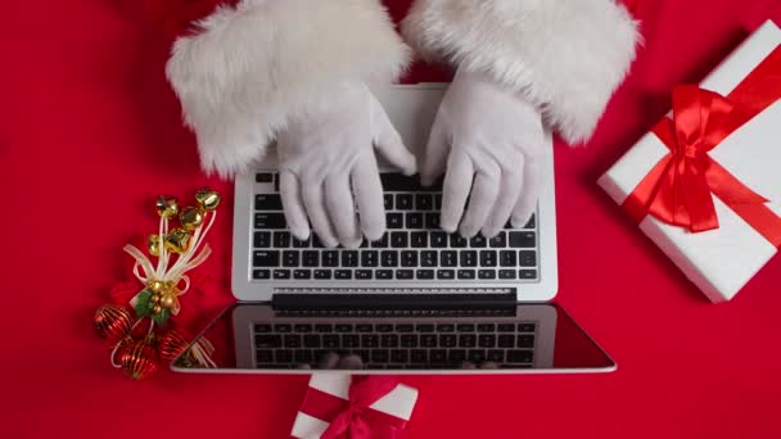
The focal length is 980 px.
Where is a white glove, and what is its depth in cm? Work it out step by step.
Position in the image: (484, 155)
Edges: (482, 75), (487, 236)
Size in the image = √((487 − 482)² + (236 − 75)²) = 161 px
Physical size ≈ 14.5 cm
Depth = focal length × physical size / size in the image = 980 × 14.5 / 161 = 88.3 cm
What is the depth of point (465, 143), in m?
0.87
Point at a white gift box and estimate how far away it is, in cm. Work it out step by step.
Position in the image: (735, 155)
Edges: (696, 284), (763, 25)
Size in the image = √((763 − 696)² + (284 − 25)²) = 268 px
Physical size ≈ 25.1 cm
Depth = focal length × physical size / size in the image = 980 × 25.1 / 268 = 91.8 cm
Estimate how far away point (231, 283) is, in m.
0.93
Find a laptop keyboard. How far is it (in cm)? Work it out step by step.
Position in the image: (393, 248)
Edges: (254, 238), (537, 253)
Size in the image = √((537 − 254)² + (253 − 238)²) = 283 px
Physical size ≈ 26.5 cm
Depth = focal length × physical size / size in the image = 980 × 26.5 / 283 = 91.8 cm
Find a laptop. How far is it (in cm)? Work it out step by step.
Position in the image: (392, 284)
Edges: (234, 284), (558, 284)
Size in the image = 558 − 234 = 324 px
Physical size ≈ 30.0 cm
Depth = focal length × physical size / size in the image = 980 × 30.0 / 324 = 90.7 cm
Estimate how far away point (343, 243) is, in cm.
91.7
